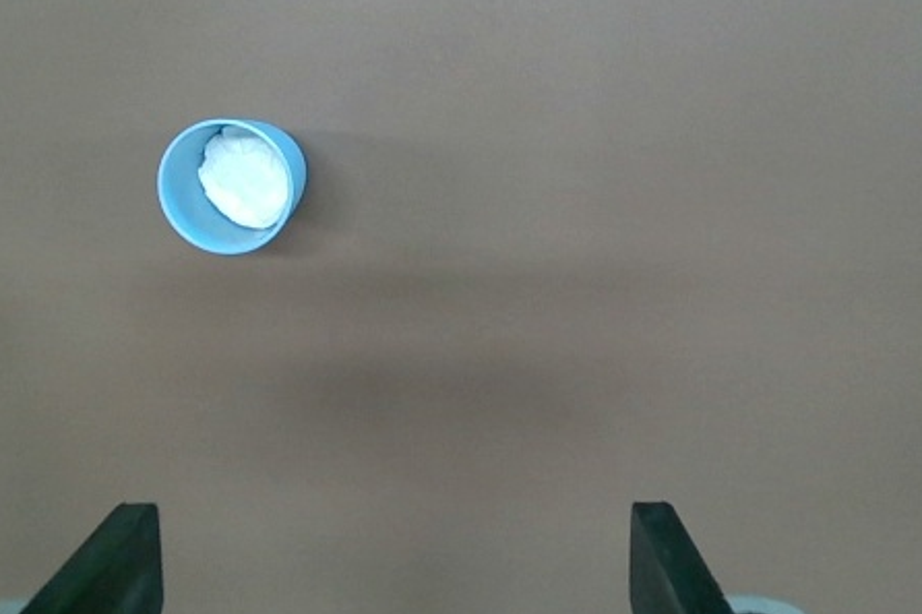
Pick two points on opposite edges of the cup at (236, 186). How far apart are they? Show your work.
True size ≈ 8.6 cm
Endpoints: (158, 186), (302, 186)
Apparent size = 302 - 158 = 144 px
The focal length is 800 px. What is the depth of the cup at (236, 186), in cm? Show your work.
Depth = focal length · true size / apparent size = 800 · 8.6 / 144 = 47.8 cm
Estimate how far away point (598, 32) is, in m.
0.547
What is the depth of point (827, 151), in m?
0.560
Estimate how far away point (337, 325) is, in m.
0.583
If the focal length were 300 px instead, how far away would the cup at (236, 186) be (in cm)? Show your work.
Depth = focal length · true size / apparent size = 300 · 8.6 / 144 = 17.9 cm
